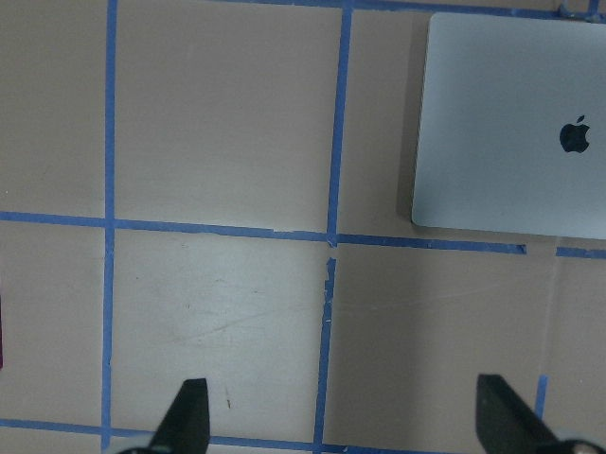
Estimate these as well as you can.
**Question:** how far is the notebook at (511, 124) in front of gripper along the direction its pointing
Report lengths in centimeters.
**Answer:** 30.0 cm.

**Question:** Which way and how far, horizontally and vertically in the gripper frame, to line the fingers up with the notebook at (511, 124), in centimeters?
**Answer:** Right: 19.3 cm, up: 13.0 cm.

